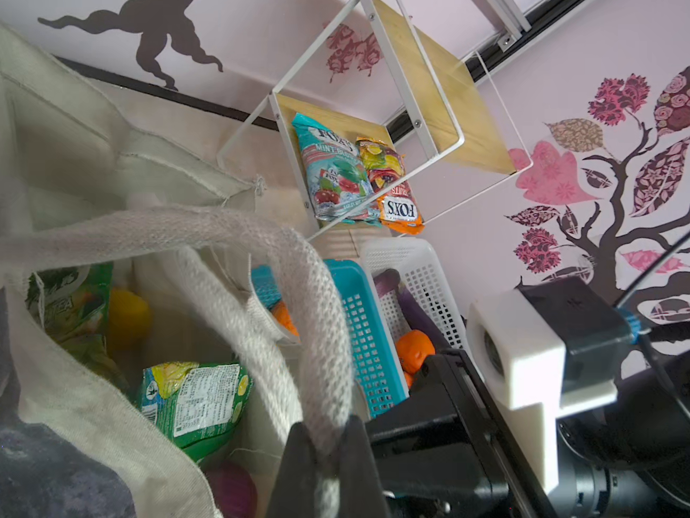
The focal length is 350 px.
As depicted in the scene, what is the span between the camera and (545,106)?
727mm

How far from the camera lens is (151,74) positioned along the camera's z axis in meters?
0.537

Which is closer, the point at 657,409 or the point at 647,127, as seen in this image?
the point at 657,409

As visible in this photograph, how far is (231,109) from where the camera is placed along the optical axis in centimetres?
66.0

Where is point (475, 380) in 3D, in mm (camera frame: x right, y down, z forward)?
(72, 63, 207)

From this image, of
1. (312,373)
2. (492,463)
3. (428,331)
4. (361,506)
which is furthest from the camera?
(428,331)

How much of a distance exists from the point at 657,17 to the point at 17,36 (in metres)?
0.873

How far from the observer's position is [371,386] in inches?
22.18

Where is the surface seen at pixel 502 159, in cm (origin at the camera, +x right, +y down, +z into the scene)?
(23.0, -13.8, 53.1)

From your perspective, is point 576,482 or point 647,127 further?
point 647,127

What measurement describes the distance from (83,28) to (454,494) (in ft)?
2.055

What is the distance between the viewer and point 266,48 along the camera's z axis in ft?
1.939

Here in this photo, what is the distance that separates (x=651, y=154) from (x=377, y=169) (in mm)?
476

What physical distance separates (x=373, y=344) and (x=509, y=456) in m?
0.384

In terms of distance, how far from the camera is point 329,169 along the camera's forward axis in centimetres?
45.8

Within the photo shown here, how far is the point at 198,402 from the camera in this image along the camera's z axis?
0.293 metres

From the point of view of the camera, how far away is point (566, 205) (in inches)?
28.12

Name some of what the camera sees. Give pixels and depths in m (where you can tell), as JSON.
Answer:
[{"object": "yellow fruit", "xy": [129, 317], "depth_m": 0.357}, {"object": "green snack packet", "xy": [198, 405], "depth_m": 0.293}, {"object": "purple onion", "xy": [236, 499]}]
